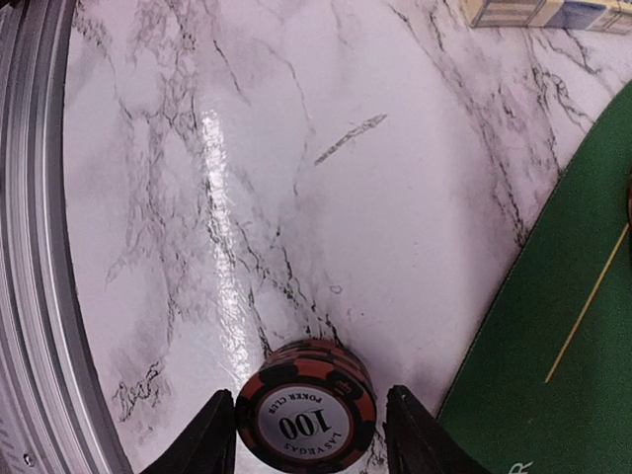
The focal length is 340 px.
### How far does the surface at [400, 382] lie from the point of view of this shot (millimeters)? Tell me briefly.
About 107 millimeters from the camera.

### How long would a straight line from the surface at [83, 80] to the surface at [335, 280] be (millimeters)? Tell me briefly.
~139 millimeters

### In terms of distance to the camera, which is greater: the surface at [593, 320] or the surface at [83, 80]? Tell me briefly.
The surface at [83, 80], I'd say.

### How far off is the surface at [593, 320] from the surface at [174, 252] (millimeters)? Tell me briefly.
Close to 160 millimeters.

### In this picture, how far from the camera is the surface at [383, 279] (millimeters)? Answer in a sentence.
It's 107 millimeters away.

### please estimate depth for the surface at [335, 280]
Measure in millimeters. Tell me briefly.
Looks like 108 millimeters.

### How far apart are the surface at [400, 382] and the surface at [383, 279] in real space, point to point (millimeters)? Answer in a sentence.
The distance is about 37 millimeters.

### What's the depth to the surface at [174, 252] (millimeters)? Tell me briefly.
Roughly 115 millimeters.

